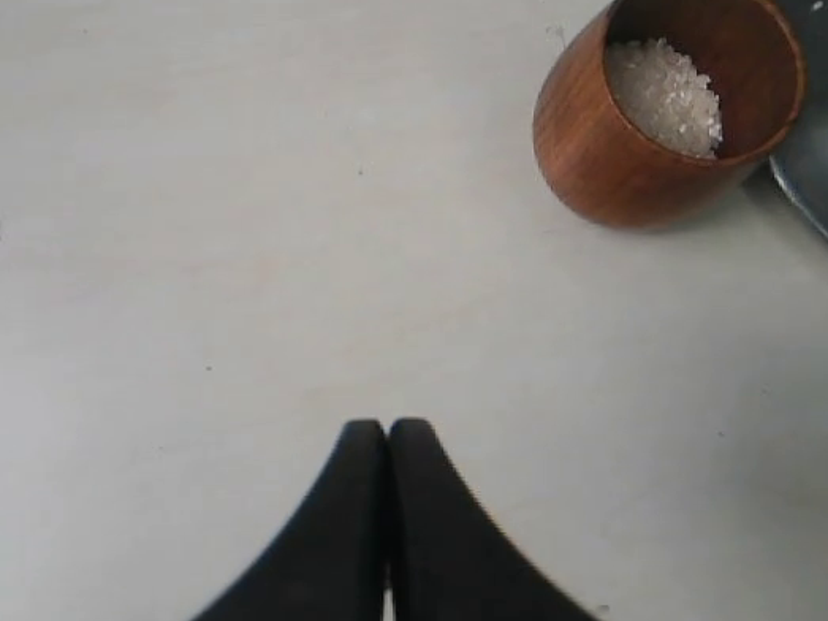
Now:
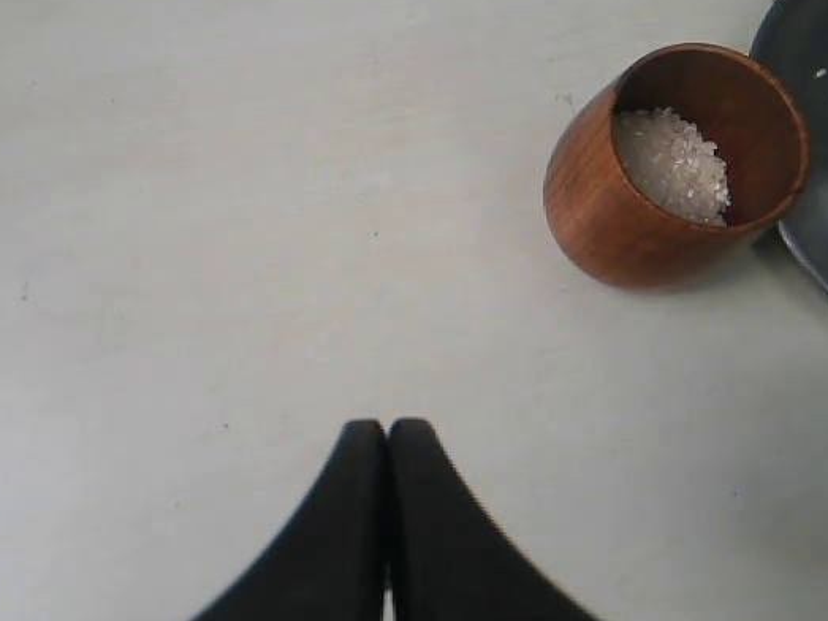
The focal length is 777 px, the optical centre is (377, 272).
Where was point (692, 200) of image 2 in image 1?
[684, 135]
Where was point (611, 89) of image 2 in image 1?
[603, 15]
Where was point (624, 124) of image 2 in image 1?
[616, 56]
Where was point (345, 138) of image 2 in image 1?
[329, 72]
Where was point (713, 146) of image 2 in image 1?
[706, 79]
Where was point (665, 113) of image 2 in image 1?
[659, 44]
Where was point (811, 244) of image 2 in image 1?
[803, 182]
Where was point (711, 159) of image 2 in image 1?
[704, 92]
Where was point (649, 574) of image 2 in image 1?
[632, 510]
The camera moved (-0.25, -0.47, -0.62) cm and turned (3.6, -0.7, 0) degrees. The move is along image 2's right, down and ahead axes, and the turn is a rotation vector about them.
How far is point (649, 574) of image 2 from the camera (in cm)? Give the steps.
Match in image 1: (632, 510)
Lens distortion: small
Corrected for the turn = (632, 510) rotated by (-3.6, 0.7, 0) degrees = (648, 566)
Shift in y = 566 - 574 = -8 px, too small to triangulate
Estimated depth ~ 28.4 cm
